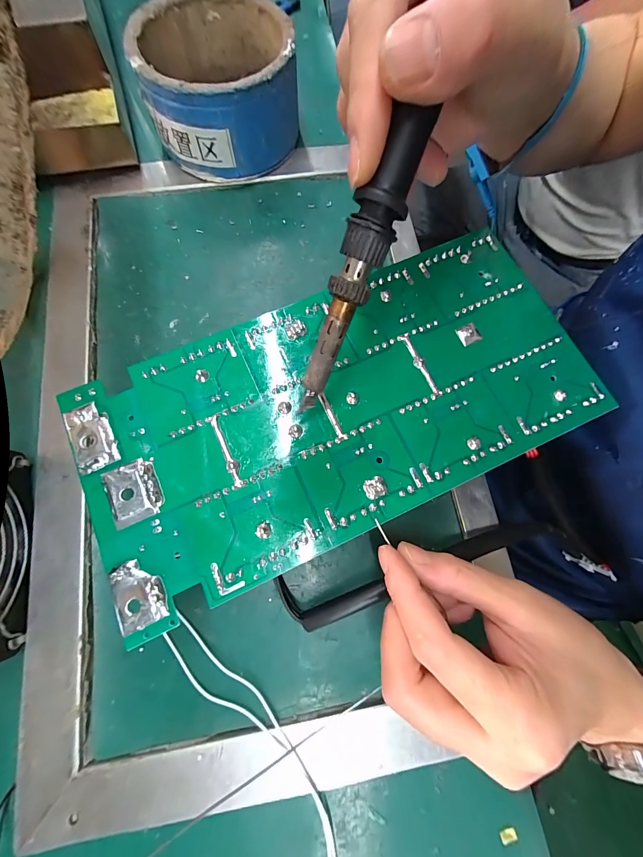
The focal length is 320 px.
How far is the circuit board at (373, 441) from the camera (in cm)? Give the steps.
Opposite edges: (91, 526), (540, 300)
Actual size ~ 28.4 cm
Size in pixels = sqrt((540 - 91)**2 + (526 - 300)**2) = 503 px
Distance = focal length * actual size / size in pixels = 320 * 28.4 / 503 = 18.1 cm
